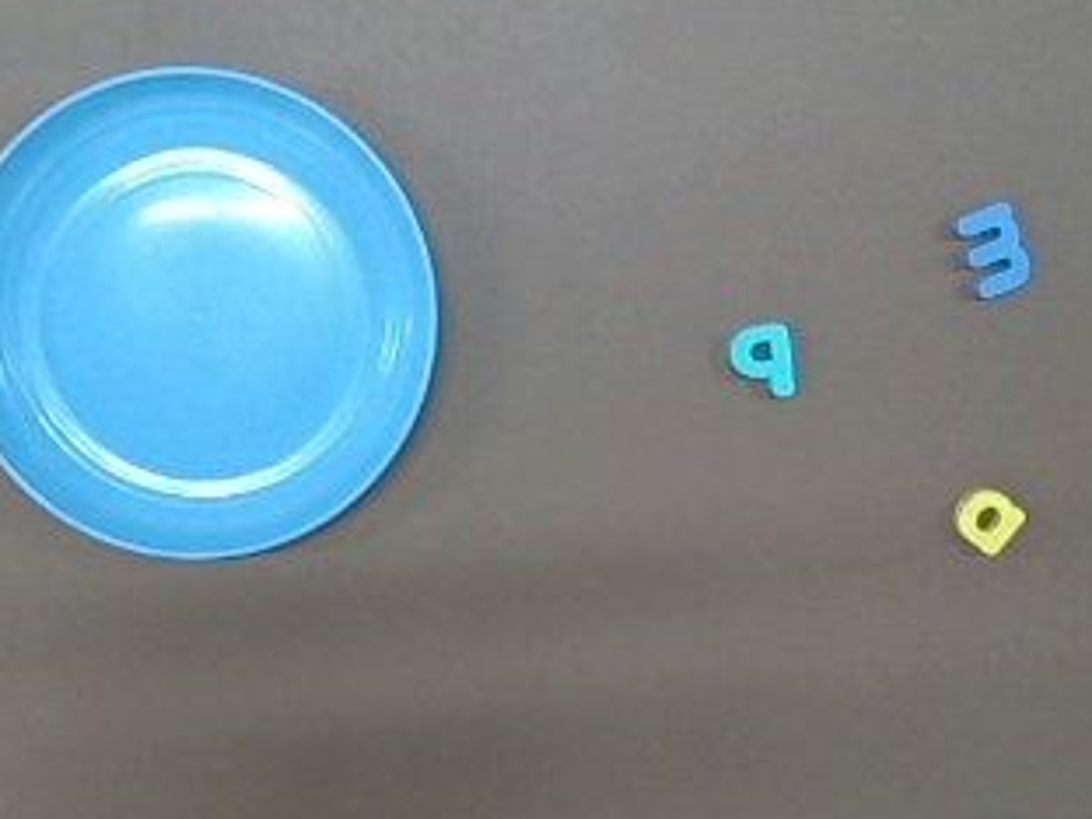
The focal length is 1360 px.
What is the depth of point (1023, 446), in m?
0.581
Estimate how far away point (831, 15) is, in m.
0.562
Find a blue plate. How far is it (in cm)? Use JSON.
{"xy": [187, 295], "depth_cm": 55.9}
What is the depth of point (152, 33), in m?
0.556
